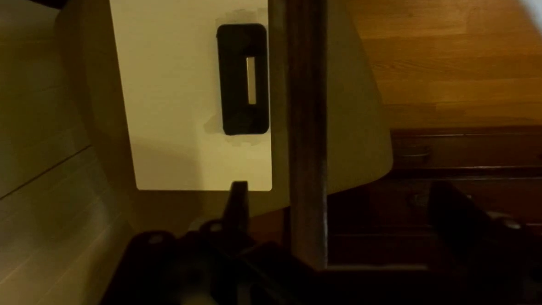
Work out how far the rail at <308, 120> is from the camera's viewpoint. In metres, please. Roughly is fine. 0.16 m
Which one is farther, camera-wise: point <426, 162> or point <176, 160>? Point <426, 162>
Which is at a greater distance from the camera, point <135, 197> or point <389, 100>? Point <389, 100>
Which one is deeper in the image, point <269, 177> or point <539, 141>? Point <539, 141>
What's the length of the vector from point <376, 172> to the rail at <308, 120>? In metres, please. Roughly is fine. 0.36 m
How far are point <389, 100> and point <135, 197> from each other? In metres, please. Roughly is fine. 0.69 m
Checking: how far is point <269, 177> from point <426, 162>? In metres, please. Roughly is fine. 0.35 m
